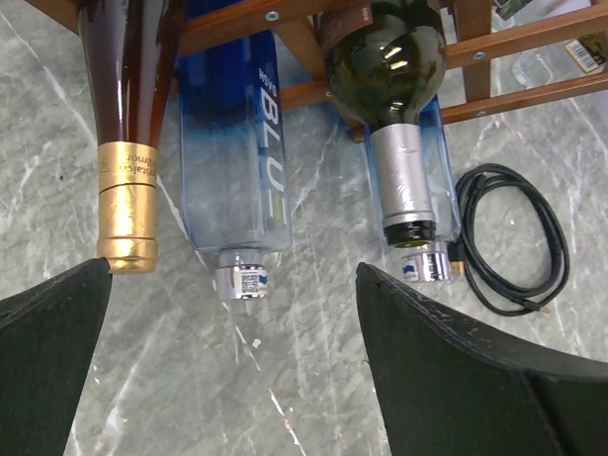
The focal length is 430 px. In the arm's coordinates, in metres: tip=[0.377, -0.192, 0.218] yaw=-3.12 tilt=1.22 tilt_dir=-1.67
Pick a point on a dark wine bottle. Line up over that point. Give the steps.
Dark wine bottle: at (382, 38)
Where the gripper would land: (158, 318)
Error right in the image: about 0.090 m
Error up in the image: about 0.145 m
Image right, in the arm's axes = (cos(yaw), sin(yaw)) = (cos(-3.12), sin(-3.12)) = (-1.000, -0.022)
Image up, in the arm's axes = (-sin(yaw), cos(yaw)) = (0.022, -1.000)
Move = error right * image right + error up * image up = 0.090 * (-1.000, -0.022) + 0.145 * (0.022, -1.000) = (-0.087, -0.147) m
Goal = tip + move = (0.377, -0.192) + (-0.087, -0.147) = (0.290, -0.339) m
Length of the move = sqrt((-0.087)^2 + (-0.147)^2) = 0.171 m
Lined up to begin with (within 0.02 m)? 0.171 >= 0.02, so no
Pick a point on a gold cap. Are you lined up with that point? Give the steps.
Gold cap: at (126, 245)
Where the gripper would land: (158, 318)
Error right in the image: about -0.035 m
Error up in the image: about 0.021 m
Image right, in the arm's axes = (cos(yaw), sin(yaw)) = (cos(-3.12), sin(-3.12)) = (-1.000, -0.022)
Image up, in the arm's axes = (-sin(yaw), cos(yaw)) = (0.022, -1.000)
Move = error right * image right + error up * image up = -0.035 * (-1.000, -0.022) + 0.021 * (0.022, -1.000) = (0.035, -0.020) m
Goal = tip + move = (0.377, -0.192) + (0.035, -0.020) = (0.412, -0.212) m
Length of the move = sqrt(0.035^2 + (-0.020)^2) = 0.040 m
Lined up (within 0.02 m)? 0.040 >= 0.02, so no
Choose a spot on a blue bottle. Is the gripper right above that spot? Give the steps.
Blue bottle: at (233, 173)
Where the gripper would land: (158, 318)
Error right in the image: about 0.028 m
Error up in the image: about 0.084 m
Image right, in the arm's axes = (cos(yaw), sin(yaw)) = (cos(-3.12), sin(-3.12)) = (-1.000, -0.022)
Image up, in the arm's axes = (-sin(yaw), cos(yaw)) = (0.022, -1.000)
Move = error right * image right + error up * image up = 0.028 * (-1.000, -0.022) + 0.084 * (0.022, -1.000) = (-0.026, -0.085) m
Goal = tip + move = (0.377, -0.192) + (-0.026, -0.085) = (0.351, -0.277) m
Length of the move = sqrt((-0.026)^2 + (-0.085)^2) = 0.089 m
Lined up (within 0.02 m)? 0.089 >= 0.02, so no
